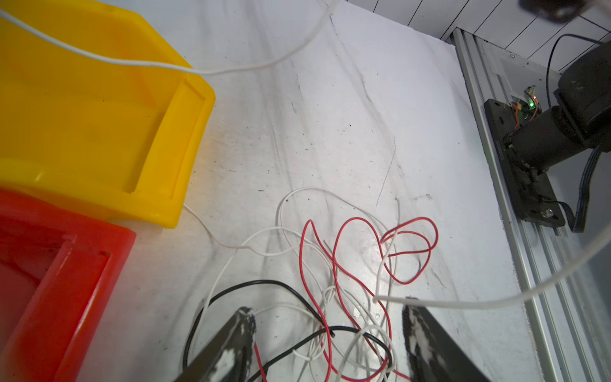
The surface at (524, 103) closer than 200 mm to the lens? No
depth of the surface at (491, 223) 25.1 cm
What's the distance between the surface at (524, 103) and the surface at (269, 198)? 45.8 cm
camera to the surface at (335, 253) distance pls 18.6 cm
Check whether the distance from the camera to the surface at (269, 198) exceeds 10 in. No
